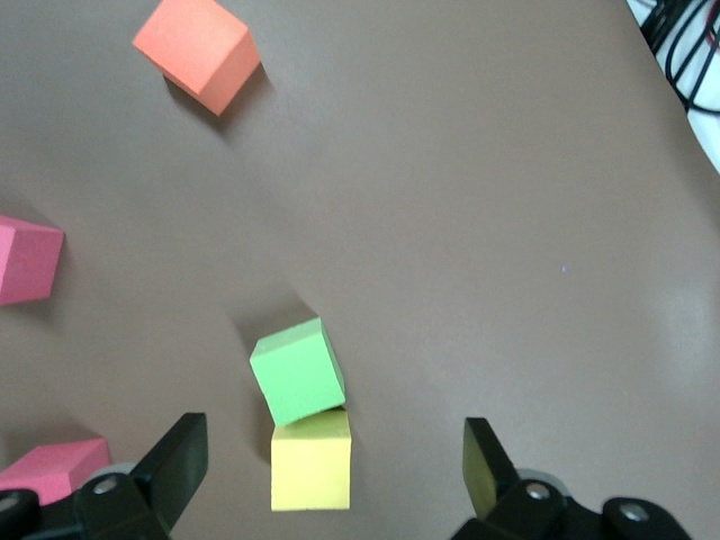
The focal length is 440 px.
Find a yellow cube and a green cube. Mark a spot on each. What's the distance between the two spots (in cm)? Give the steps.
Yellow cube: at (311, 447), depth ~ 34.5 cm
Green cube: at (294, 362), depth ~ 34.0 cm
Gap across the image ~ 6.9 cm
Depth gap = 34.5 - 34.0 = 0.5 cm
Straight-line distance = sqrt(gap across the image**2 + depth gap**2) = sqrt(6.9**2 + 0.5**2) = 6.9 cm
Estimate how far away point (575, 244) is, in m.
0.414
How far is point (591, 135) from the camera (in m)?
0.408
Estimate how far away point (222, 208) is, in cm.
38.6
